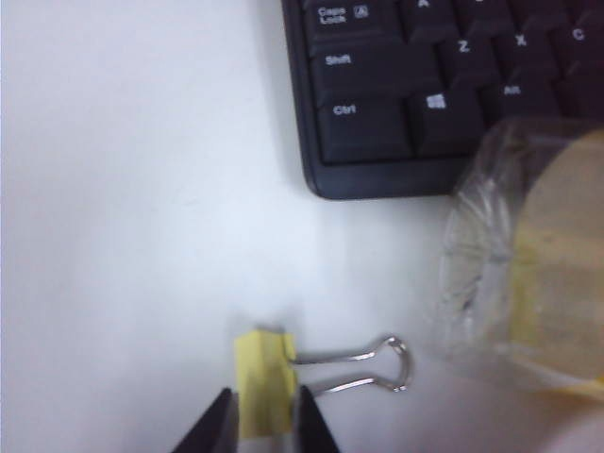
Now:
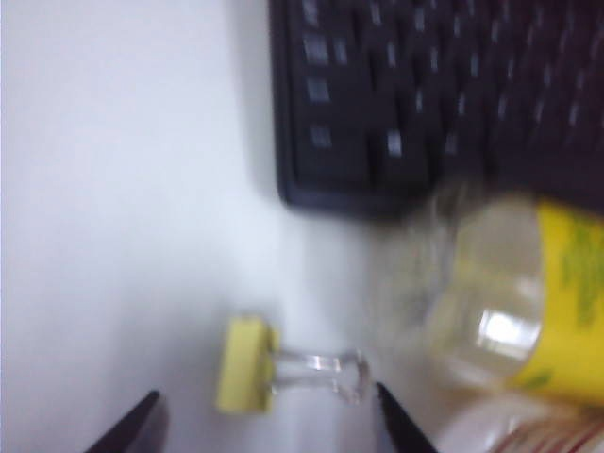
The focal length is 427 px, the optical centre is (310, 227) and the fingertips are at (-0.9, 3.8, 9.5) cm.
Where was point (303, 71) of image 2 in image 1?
[319, 35]
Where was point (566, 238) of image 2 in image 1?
out of view
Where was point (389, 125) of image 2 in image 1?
[428, 77]
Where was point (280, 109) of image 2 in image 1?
[299, 84]
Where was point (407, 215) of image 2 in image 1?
[458, 181]
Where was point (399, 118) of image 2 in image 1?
[439, 63]
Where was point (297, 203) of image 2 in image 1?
[328, 191]
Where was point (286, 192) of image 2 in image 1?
[314, 181]
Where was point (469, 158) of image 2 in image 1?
[538, 94]
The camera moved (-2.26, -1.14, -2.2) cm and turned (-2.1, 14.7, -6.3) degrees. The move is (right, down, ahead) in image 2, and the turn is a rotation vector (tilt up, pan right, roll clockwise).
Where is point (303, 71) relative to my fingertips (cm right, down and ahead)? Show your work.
Same point in image 1: (319, 35)
Lens distortion: small
Without the rotation = (319, 35) rotated by (2.1, -14.7, 6.3) degrees = (230, 7)
Parallax in x = 230 − 303 = -73 px
Pixels from centre = 230 − 310 = -80 px
Depth = (focal length × move right − pixels from centre × move ahead) ÷ parallax = (427 × (-2.26) − (-80) × (-2.2)) ÷ (-73) = (-965.02 − 176) ÷ (-73) = -1141.02 ÷ (-73) = 15.6 cm
Right of the camera = (x − centre x) × depth ÷ focal length = (303 − 310) × 15.6 ÷ 427 = -0.3 cm
Down from the camera = (y − centre y) × depth ÷ focal length = (71 − 227) × 15.6 ÷ 427 = -5.7 cm
From the fingertips = (right, down, depth) − fingertips = (-0.3, -5.7, 15.6) − (-0.9, 3.8, 9.5) = (0.6, -9.5, 6.1) cm
Is that point where the fingertips would close? no
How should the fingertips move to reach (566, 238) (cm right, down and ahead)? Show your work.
Same point in image 1: out of view, so can't triangulate
Depth ≈ 11.5 cm
Right of the camera = (x − centre x) × depth ÷ focal length = (566 − 310) × 11.5 ÷ 427 = 6.9 cm
Down from the camera = (y − centre y) × depth ÷ focal length = (238 − 227) × 11.5 ÷ 427 = 0.3 cm
From the fingertips = (right, down, depth) − fingertips = (6.9, 0.3, 11.5) − (-0.9, 3.8, 9.5) = (7.8, -3.5, 2.0) cm
Is that point where the fingertips would close? no
